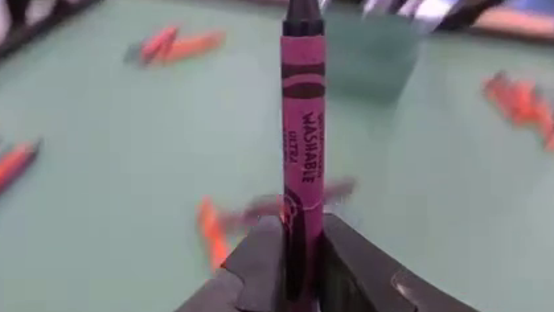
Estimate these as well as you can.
Operator: depth from camera for the spot at column 456, row 61
(1) 26.9cm
(2) 12.7cm
(3) 57.0cm
(4) 6.0cm
Robot: (3) 57.0cm
Operator: Depth of the spot at column 163, row 79 from the viewer?
(1) 22.4cm
(2) 103.4cm
(3) 48.1cm
(4) 222.3cm
Robot: (3) 48.1cm
Operator: Depth reading at the spot at column 261, row 150?
(1) 81.5cm
(2) 39.4cm
Robot: (2) 39.4cm
Operator: Of the spot at column 261, row 61 and the spot at column 242, row 102, which sits deeper in the scene?
(1) the spot at column 261, row 61
(2) the spot at column 242, row 102
Robot: (1) the spot at column 261, row 61
Operator: Find the depth of the spot at column 52, row 262.
(1) 15.7cm
(2) 28.3cm
Robot: (2) 28.3cm
Operator: Camera-to-spot at column 344, row 273 range?
(1) 7.5cm
(2) 25.7cm
(3) 17.1cm
(4) 11.3cm
Robot: (1) 7.5cm
